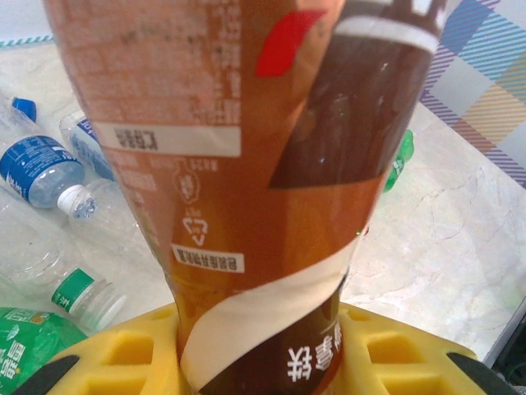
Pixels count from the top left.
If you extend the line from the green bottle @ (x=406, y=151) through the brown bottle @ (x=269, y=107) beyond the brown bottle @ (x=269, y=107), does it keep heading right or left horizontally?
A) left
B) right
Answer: A
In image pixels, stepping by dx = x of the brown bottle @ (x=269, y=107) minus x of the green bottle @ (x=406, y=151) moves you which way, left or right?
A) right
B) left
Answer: B
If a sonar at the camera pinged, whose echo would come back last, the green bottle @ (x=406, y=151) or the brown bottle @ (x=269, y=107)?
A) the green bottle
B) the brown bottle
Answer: A
